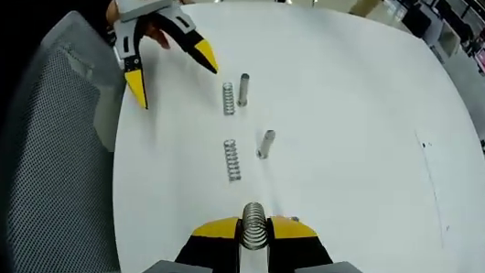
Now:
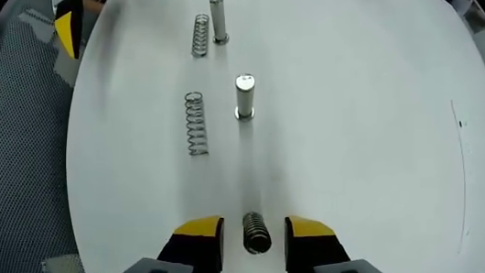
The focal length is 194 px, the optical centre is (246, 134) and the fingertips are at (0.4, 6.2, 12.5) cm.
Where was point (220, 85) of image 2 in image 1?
[246, 135]
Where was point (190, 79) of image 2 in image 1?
[224, 129]
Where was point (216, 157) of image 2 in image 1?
[246, 182]
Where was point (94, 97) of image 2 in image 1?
[143, 136]
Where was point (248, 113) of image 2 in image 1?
[266, 152]
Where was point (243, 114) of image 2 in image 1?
[263, 154]
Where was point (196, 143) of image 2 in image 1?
[234, 173]
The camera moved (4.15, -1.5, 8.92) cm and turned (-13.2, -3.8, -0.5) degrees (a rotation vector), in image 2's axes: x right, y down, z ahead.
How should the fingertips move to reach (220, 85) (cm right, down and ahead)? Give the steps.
Match in image 1: (246, 135)
Lens distortion: small
Corrected for the turn = (246, 135) rotated by (13.2, 3.8, 0.5) degrees = (259, 90)
Parallax in x = 259 - 220 = 39 px
Pixels from centre = 259 - 246 = 13 px
Depth = (focal length * move right - pixels from centre * move ahead) / parallax = (194 * 4.15 - 13 * 8.92) / 39 = (805.1 - 115.96) / 39 = 689.14 / 39 = 17.7 cm
Right of the camera = (x - centre x) * depth / focal length = (220 - 246) * 17.7 / 194 = -2.4 cm
Down from the camera = (y - centre y) * depth / focal length = (85 - 134) * 17.7 / 194 = -4.5 cm
From the fingertips = (right, down, depth) - fingertips = (-2.4, -4.5, 17.7) - (0.4, 6.2, 12.5) = (-2.8, -10.7, 5.2) cm
Between the fingers? no
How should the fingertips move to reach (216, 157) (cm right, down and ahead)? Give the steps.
Match in image 1: (246, 182)
Lens distortion: small
Corrected for the turn = (246, 182) rotated by (13.2, 3.8, 0.5) degrees = (259, 136)
Parallax in x = 259 - 216 = 43 px
Pixels from centre = 259 - 246 = 13 px
Depth = (focal length * move right - pixels from centre * move ahead) / parallax = (194 * 4.15 - 13 * 8.92) / 43 = (805.1 - 115.96) / 43 = 689.14 / 43 = 16.0 cm
Right of the camera = (x - centre x) * depth / focal length = (216 - 246) * 16.0 / 194 = -2.5 cm
Down from the camera = (y - centre y) * depth / focal length = (157 - 134) * 16.0 / 194 = 1.9 cm
From the fingertips = (right, down, depth) - fingertips = (-2.5, 1.9, 16.0) - (0.4, 6.2, 12.5) = (-2.9, -4.3, 3.5) cm
Between the fingers? no
